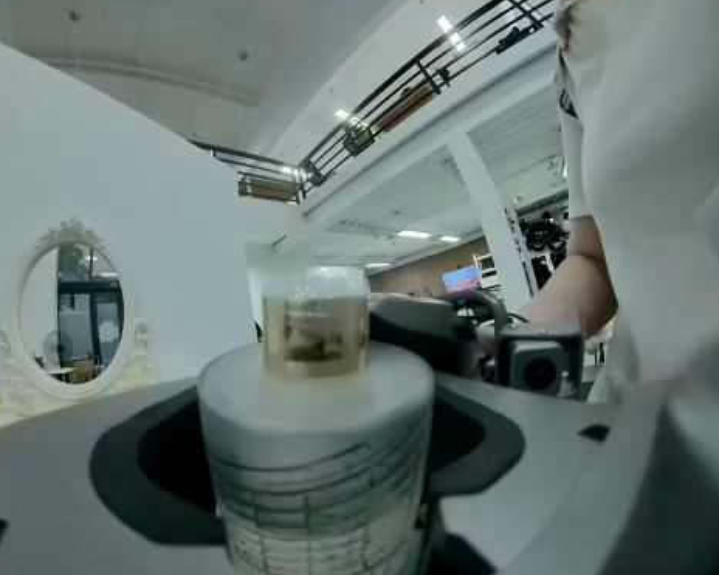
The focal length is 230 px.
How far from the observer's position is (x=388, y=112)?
2.767 metres

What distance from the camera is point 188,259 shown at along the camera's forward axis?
0.883m

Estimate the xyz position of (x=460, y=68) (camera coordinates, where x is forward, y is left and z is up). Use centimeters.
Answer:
(214.4, -142.0, 260.8)

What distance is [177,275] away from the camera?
32.77 inches

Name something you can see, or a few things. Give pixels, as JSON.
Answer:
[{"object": "oval mirror", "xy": [76, 307]}]

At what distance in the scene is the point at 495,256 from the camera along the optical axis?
1983 millimetres

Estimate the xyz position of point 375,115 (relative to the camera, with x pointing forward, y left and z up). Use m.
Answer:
(2.958, -0.344, 2.524)

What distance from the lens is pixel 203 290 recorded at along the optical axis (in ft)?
3.016

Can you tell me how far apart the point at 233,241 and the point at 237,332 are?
485 millimetres

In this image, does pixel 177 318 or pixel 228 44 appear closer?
pixel 177 318

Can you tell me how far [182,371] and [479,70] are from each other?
129.86 inches

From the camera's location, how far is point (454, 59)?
6.918ft

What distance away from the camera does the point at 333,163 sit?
3407mm

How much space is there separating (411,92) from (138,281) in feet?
11.808

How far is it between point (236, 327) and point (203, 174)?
2.889 ft

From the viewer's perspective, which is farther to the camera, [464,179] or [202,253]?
[464,179]

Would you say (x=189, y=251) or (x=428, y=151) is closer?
(x=189, y=251)

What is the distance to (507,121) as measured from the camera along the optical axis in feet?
6.371
